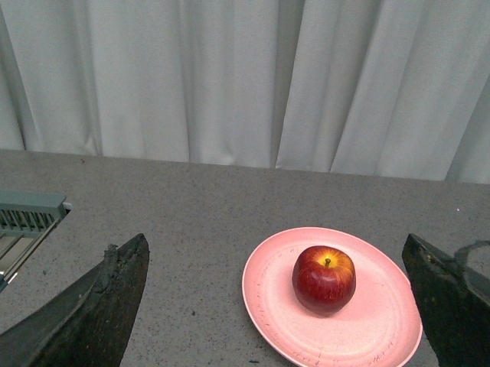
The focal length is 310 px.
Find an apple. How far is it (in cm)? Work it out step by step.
Position in the image: (324, 278)
Edges: (324, 245), (324, 310)
Size in the image = 310 - 245 = 65 px
Physical size: about 7.7 cm
Depth = focal length * physical size / size in the image = 310 * 7.7 / 65 = 36.7 cm
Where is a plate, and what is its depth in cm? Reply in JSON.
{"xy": [383, 321], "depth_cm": 38.2}
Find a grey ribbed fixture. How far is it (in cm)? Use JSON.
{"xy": [27, 218], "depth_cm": 57.9}
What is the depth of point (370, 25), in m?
0.544
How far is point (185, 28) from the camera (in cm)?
56.9
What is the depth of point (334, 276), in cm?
35.2
